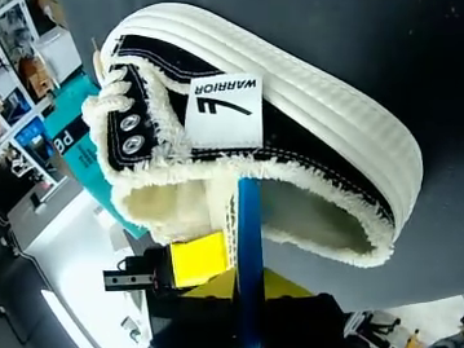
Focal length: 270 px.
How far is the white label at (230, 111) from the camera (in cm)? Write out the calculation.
Actual span ~ 3.4 cm
Endpoints: (184, 113), (262, 110)
Span in the image = sqrt((262 - 184)**2 + (113 - 110)**2) = 78 px
Distance = focal length * actual span / span in the image = 270 * 3.4 / 78 = 11.8 cm
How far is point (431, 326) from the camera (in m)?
1.706
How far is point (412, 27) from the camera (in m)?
0.078
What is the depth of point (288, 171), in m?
0.098
